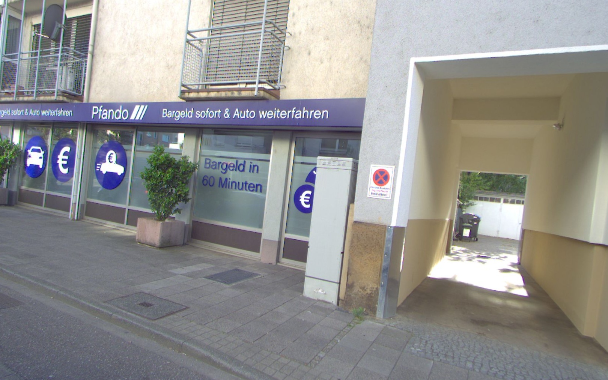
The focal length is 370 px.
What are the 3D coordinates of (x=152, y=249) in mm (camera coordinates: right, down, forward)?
(-2920, 1103, 6944)

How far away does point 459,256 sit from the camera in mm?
13487

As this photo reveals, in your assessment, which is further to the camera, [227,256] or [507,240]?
[507,240]

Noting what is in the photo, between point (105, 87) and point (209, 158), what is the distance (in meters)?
3.56

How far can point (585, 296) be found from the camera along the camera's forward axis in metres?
5.33

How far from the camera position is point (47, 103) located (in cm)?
946

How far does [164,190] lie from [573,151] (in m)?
7.58

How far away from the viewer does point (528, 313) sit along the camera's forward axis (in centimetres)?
595

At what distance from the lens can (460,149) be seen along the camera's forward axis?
13614mm

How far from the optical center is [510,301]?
262 inches

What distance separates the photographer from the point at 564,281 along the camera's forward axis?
670 centimetres

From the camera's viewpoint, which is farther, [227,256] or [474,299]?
[227,256]

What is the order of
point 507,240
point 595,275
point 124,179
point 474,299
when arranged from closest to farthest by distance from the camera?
point 595,275 < point 474,299 < point 124,179 < point 507,240

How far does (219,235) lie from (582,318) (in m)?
6.07

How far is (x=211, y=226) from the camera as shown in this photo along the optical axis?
7.62 m

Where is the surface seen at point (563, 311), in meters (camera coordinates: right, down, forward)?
(4.32, 1.96, 6.37)

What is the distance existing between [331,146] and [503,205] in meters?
22.6

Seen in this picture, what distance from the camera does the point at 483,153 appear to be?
13.6 metres

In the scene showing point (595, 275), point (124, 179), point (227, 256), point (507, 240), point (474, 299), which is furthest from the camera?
point (507, 240)

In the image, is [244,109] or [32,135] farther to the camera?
[32,135]

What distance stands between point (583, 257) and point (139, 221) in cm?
851

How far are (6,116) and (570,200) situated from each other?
13.7 m

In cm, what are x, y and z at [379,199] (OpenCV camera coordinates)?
(94, 12, 471)
